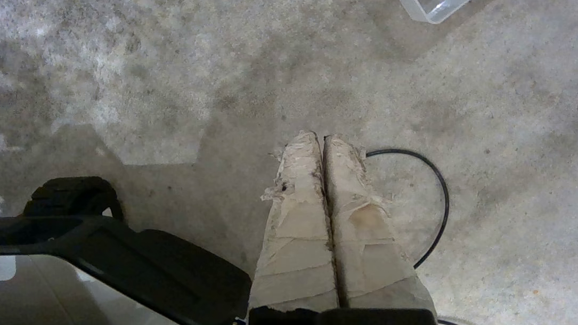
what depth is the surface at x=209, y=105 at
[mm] 499
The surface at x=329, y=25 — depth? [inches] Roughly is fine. 18
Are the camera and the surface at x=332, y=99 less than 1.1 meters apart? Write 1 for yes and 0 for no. 1
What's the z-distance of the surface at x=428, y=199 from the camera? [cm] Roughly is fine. 52
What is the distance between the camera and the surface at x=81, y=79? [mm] 498
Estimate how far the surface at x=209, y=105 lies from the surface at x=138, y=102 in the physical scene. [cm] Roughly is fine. 11
